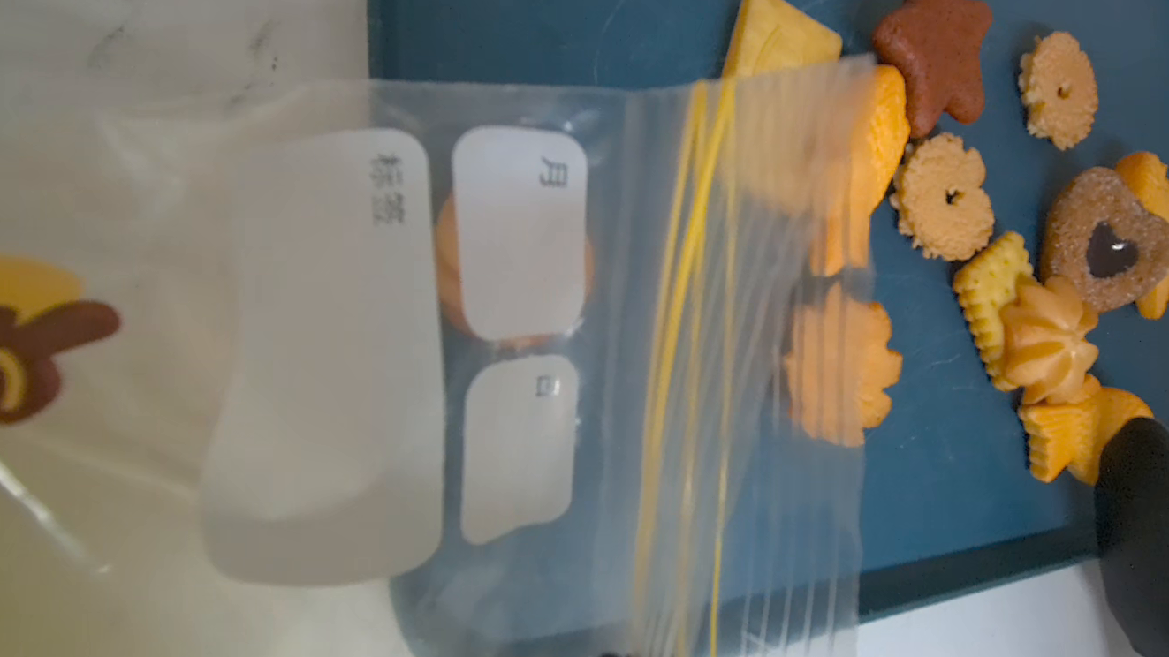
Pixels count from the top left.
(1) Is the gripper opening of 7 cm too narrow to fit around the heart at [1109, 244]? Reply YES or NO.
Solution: NO
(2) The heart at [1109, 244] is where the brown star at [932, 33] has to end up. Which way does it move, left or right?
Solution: right
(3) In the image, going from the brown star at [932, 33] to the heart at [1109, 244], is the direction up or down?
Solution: down
